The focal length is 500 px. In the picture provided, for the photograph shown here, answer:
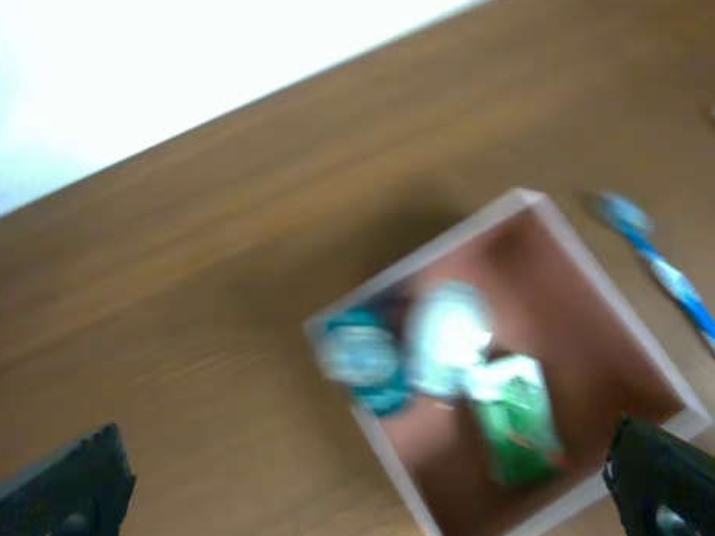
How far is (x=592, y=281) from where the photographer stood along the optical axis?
1.163 feet

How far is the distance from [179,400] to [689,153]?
52.2 cm

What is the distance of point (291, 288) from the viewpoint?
18.50 inches

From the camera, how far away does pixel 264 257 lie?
0.482 m

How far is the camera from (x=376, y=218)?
1.565 feet

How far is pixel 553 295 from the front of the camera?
43.2cm

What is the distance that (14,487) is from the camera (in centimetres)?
6.9

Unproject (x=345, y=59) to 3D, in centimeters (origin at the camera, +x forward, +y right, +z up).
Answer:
(52.7, -1.3, 21.9)

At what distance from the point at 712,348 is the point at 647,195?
14.5 centimetres

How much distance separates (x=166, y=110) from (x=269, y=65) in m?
0.109

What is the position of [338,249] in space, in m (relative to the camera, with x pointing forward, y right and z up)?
(0.474, -0.017, 0.017)

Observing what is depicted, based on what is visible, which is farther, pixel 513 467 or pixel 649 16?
pixel 649 16

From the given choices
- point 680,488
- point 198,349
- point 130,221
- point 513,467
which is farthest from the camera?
point 130,221

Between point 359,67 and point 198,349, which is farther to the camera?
point 359,67

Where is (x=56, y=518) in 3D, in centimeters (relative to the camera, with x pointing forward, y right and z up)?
(7.6, -4.5, -3.7)

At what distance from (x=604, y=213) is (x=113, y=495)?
45.5cm

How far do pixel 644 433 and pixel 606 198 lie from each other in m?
0.419

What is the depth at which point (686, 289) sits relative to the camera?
41.6 centimetres

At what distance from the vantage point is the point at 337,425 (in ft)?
1.423

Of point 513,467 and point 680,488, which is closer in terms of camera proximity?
point 680,488

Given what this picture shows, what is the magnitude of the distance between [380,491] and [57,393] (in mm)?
312

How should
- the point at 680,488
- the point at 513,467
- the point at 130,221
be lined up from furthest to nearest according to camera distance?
the point at 130,221
the point at 513,467
the point at 680,488

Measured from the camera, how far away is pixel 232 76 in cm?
48.7
